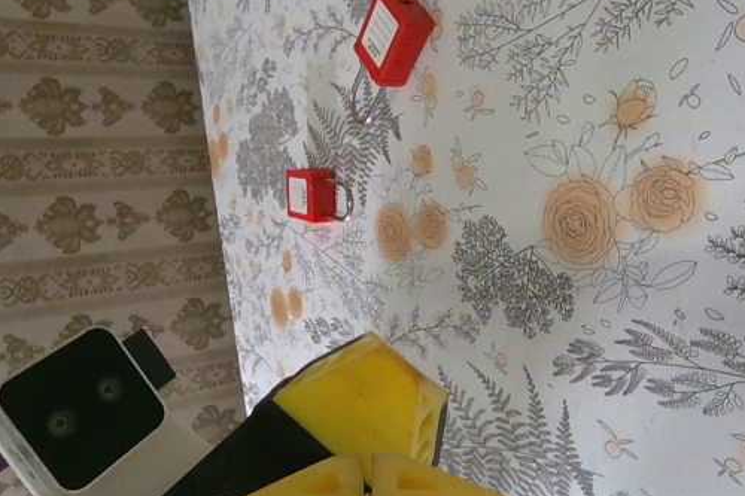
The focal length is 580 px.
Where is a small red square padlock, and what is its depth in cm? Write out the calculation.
Position in the image: (310, 188)
Edge pixels: (319, 169), (319, 222)
Span in the image = 222 - 169 = 53 px
Physical span ≈ 4.0 cm
Depth = focal length · physical span / span in the image = 580 · 4.0 / 53 = 43.8 cm
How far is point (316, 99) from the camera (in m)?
0.456
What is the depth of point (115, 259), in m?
0.711
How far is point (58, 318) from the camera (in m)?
0.675
